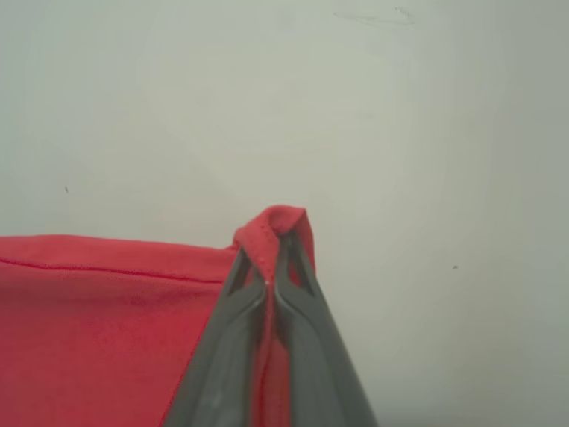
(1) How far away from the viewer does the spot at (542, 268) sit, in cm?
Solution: ~47.9 centimeters
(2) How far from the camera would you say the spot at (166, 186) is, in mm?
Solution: ~526 millimeters
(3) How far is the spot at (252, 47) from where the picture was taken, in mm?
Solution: ~465 millimeters
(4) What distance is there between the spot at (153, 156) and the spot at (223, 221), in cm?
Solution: ~13.3 centimeters
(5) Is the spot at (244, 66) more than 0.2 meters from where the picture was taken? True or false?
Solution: True
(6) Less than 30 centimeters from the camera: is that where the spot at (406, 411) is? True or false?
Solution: False
